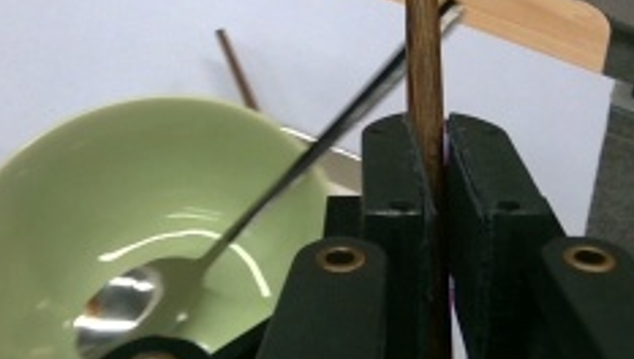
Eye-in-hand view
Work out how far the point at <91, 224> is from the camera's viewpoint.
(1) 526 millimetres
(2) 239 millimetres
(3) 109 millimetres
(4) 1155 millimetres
(2) 239 millimetres
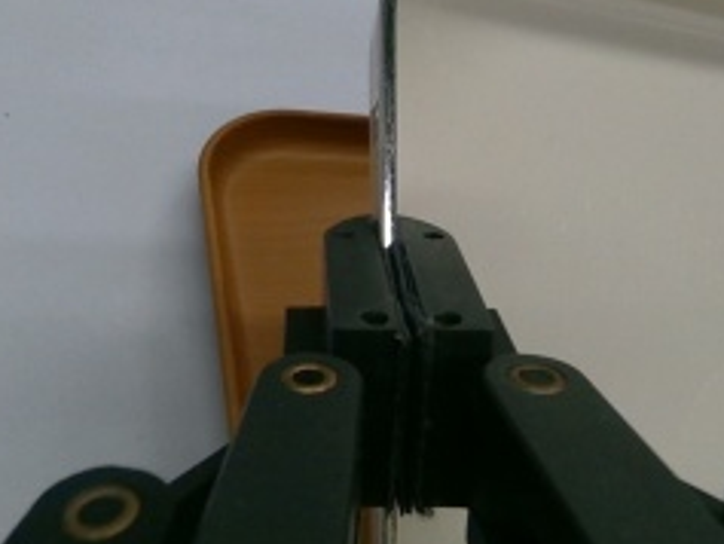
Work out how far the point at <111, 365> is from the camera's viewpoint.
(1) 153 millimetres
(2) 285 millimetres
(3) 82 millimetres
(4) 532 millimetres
(1) 153 millimetres
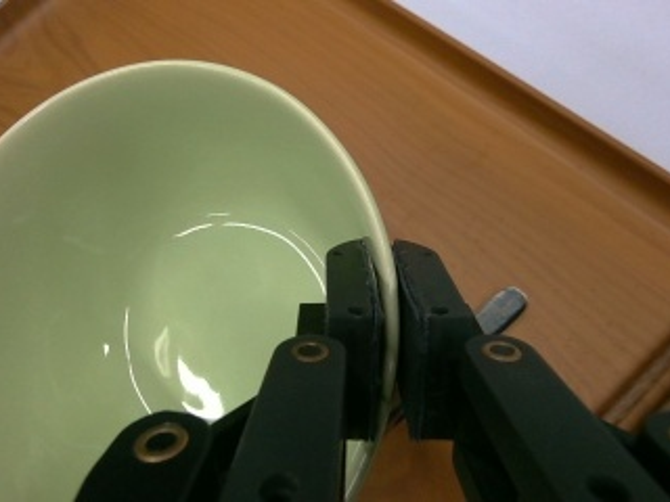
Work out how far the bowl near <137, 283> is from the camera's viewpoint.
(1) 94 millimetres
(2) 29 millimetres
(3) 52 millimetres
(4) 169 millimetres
(4) 169 millimetres
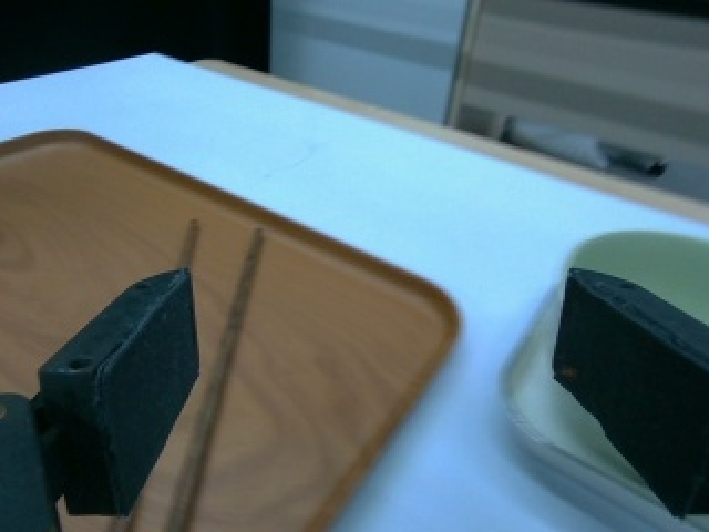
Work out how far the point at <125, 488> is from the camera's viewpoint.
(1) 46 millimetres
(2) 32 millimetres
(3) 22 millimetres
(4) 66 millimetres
(4) 66 millimetres
